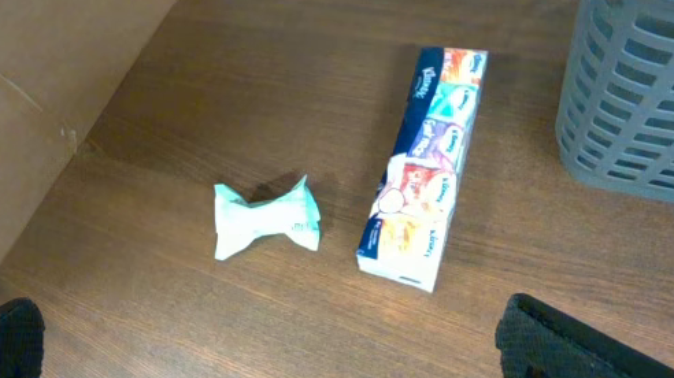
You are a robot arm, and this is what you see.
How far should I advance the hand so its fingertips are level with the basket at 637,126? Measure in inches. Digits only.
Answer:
9.1
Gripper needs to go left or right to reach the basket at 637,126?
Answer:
right
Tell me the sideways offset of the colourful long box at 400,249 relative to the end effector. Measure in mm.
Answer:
right: 106
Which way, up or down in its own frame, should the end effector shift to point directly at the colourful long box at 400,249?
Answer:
down
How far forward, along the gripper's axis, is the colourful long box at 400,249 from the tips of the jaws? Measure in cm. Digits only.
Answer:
26.0
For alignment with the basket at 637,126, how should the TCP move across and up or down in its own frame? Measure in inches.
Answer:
right: 10.2 / down: 1.8
